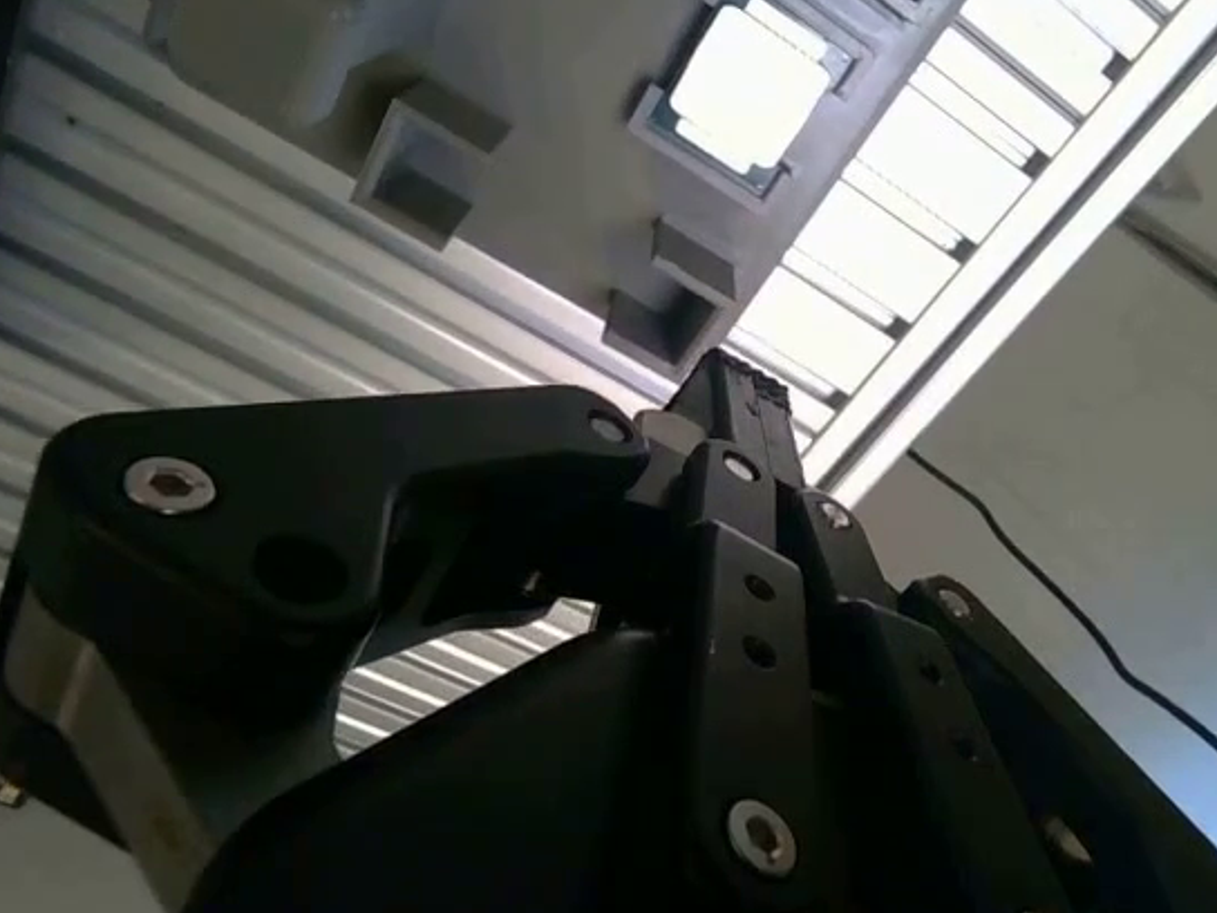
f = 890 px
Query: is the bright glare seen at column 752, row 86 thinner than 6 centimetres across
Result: Yes
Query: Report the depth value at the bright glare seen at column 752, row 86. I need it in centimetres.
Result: Around 28.8 centimetres.
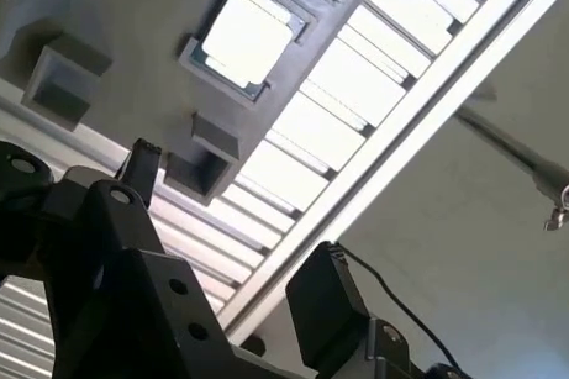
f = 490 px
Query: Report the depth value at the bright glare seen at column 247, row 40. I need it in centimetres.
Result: Around 28.0 centimetres.
